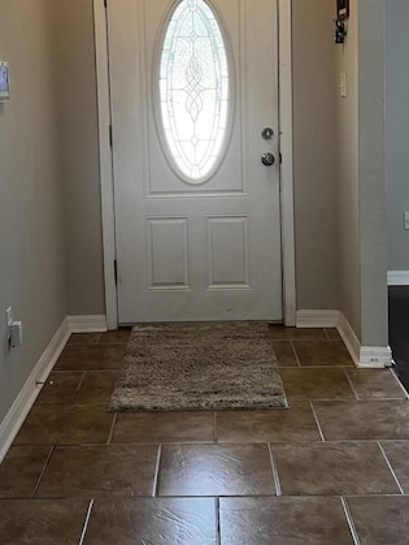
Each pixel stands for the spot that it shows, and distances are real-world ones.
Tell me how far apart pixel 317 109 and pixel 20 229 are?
1805mm

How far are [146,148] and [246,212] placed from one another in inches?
26.3

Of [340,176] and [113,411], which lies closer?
[113,411]

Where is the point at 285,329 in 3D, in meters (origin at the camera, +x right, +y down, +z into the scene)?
(0.45, 0.31, 4.40)

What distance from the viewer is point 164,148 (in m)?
4.25

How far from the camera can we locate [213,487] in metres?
2.77

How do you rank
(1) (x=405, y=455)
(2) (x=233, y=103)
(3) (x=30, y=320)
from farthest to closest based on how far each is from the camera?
(2) (x=233, y=103) → (3) (x=30, y=320) → (1) (x=405, y=455)

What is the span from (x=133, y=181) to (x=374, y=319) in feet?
4.95

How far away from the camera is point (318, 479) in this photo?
2.81 m

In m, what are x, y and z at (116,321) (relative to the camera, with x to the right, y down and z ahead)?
(-0.51, 0.28, 4.47)

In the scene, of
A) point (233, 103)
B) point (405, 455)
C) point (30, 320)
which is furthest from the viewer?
point (233, 103)

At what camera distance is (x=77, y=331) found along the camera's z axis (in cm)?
446

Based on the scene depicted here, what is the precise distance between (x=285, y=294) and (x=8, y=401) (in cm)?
183

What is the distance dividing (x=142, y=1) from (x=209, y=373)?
2.01 meters

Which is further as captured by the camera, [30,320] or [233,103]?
[233,103]

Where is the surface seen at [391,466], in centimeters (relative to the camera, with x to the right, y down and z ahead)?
(66, 67, 289)

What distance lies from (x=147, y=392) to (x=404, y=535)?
55.4 inches

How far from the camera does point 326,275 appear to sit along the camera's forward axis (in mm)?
4399

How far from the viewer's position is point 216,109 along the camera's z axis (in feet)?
13.8

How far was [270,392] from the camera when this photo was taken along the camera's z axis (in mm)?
3541

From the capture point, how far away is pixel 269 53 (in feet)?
13.5

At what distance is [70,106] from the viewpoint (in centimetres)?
420
